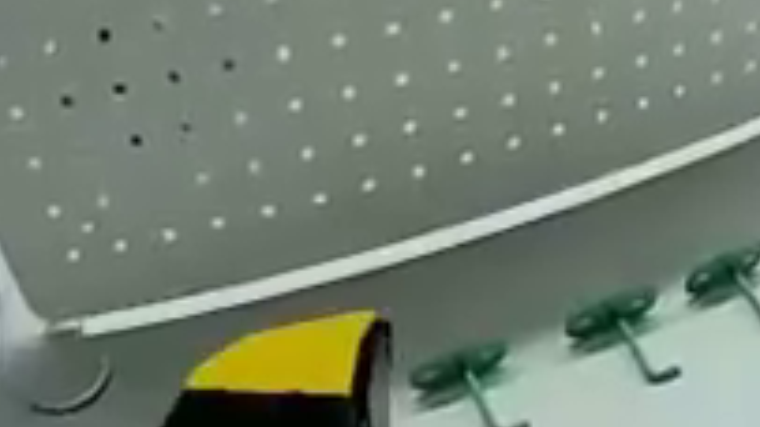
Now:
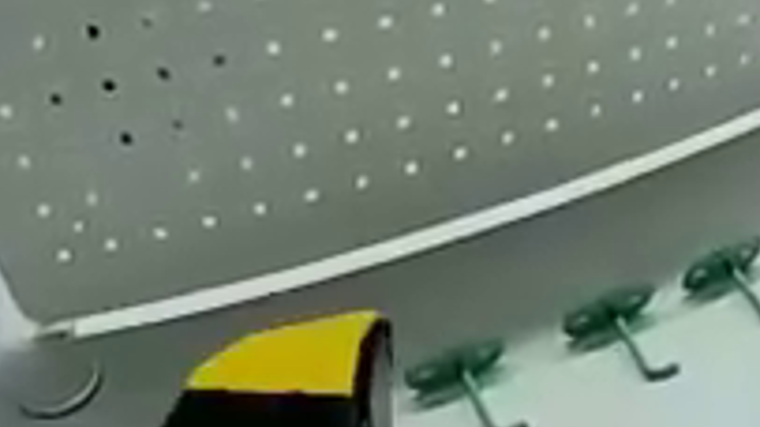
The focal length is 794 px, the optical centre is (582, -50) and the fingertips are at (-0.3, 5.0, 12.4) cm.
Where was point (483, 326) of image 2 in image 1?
[486, 328]
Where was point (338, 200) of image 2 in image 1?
[345, 203]
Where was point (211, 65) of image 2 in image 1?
[221, 69]
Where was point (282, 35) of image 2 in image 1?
[292, 40]
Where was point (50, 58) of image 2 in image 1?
[61, 61]
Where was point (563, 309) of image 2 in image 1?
[566, 311]
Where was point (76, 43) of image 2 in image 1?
[88, 46]
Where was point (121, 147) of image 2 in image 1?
[131, 149]
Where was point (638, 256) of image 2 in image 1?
[642, 260]
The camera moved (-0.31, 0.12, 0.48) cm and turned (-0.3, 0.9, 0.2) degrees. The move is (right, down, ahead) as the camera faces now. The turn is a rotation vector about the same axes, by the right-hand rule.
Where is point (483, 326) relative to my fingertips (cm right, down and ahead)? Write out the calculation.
Same point in image 1: (486, 328)
Lens distortion: too large to triangulate
Depth ≈ 32.8 cm
Right of the camera ≈ -4.5 cm
Down from the camera ≈ 17.0 cm
Offset = (right, down, depth) - fingertips = (-4.5, 17.0, 32.8) - (-0.3, 5.0, 12.4) = (-4.2, 12.0, 20.4) cm
Between the fingers? no
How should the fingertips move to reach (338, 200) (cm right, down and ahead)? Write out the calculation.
Same point in image 1: (345, 203)
Lens distortion: too large to triangulate
Depth ≈ 35.5 cm
Right of the camera ≈ -11.7 cm
Down from the camera ≈ 12.0 cm
Offset = (right, down, depth) - fingertips = (-11.7, 12.0, 35.5) - (-0.3, 5.0, 12.4) = (-11.4, 7.0, 23.1) cm
Between the fingers? no
